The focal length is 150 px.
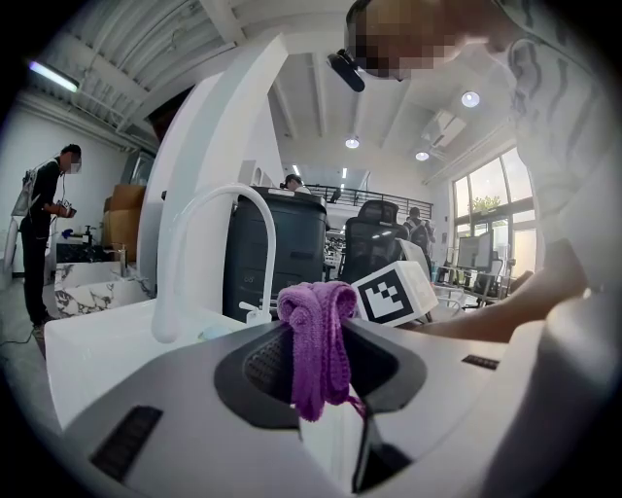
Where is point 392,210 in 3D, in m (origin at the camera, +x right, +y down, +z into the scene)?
(0.565, -0.265, 0.966)

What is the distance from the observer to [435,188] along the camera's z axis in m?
5.024

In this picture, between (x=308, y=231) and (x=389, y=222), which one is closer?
(x=308, y=231)

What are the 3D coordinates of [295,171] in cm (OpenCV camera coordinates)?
(-79.0, -344.2, 620.9)

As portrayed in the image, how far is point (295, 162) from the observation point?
18.970 ft

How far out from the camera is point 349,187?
6255mm

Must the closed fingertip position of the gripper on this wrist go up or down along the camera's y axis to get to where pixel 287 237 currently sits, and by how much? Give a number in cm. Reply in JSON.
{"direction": "up", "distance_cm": 10.4}

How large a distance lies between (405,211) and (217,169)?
6.698 meters

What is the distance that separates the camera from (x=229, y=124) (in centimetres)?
50.2

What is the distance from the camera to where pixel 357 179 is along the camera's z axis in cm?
590.0

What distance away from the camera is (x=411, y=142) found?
14.861ft

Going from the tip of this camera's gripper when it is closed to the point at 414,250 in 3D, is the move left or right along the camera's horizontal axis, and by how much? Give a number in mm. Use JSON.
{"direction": "right", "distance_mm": 747}

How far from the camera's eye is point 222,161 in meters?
0.536

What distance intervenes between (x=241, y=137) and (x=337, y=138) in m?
6.199

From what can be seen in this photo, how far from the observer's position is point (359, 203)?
604.5 centimetres

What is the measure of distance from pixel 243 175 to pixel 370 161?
5508 millimetres

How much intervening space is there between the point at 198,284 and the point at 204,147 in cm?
56.7

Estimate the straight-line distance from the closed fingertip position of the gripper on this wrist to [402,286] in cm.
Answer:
9.4

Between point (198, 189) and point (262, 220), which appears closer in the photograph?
point (198, 189)

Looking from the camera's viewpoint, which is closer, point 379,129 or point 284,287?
point 284,287

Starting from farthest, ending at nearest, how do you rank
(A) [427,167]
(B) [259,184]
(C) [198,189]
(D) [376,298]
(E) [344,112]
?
(A) [427,167]
(E) [344,112]
(B) [259,184]
(C) [198,189]
(D) [376,298]

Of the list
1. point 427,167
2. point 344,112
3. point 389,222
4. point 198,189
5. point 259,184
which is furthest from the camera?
point 427,167

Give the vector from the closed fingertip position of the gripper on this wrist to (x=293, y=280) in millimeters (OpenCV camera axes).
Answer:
(-115, 121, 647)

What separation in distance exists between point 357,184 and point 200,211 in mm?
6625

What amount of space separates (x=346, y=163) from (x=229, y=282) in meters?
6.256

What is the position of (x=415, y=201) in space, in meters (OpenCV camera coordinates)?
(4.355, -1.952, 5.398)

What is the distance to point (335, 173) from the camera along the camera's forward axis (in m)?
5.917
